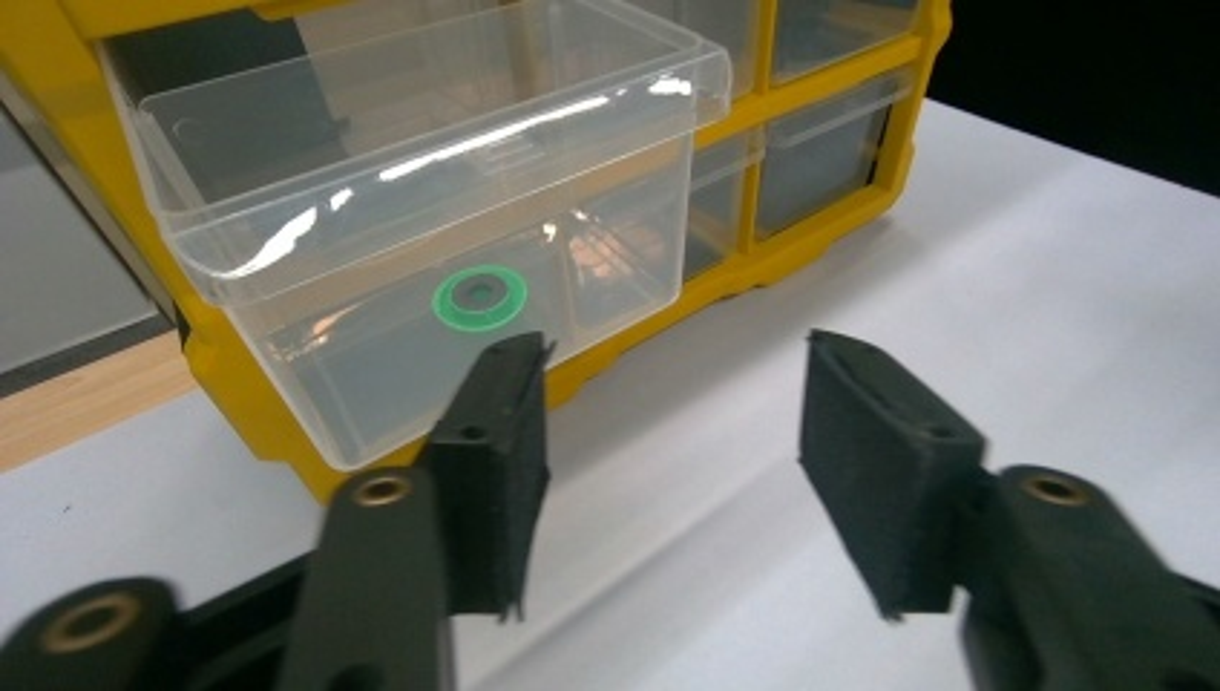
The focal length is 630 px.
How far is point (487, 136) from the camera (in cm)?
11.6
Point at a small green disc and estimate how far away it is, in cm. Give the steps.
Position in the image: (481, 295)
Edges: (433, 297), (525, 297)
Span in pixels = 525 - 433 = 92 px
Real span: about 2.4 cm
Distance = focal length * real span / span in pixels = 630 * 2.4 / 92 = 16.4 cm
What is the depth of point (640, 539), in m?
0.268
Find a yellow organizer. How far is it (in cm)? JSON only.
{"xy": [832, 56], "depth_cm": 31.5}
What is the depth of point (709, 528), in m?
0.270
